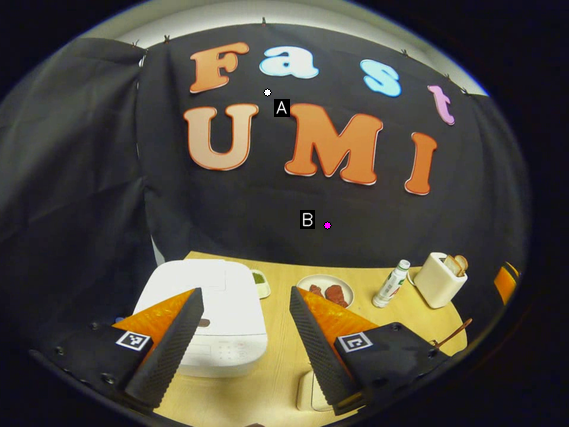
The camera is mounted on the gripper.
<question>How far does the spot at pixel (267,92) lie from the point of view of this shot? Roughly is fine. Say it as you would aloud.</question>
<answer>twenty-three inches</answer>
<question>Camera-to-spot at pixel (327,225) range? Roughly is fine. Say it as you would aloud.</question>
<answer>twenty-nine inches</answer>
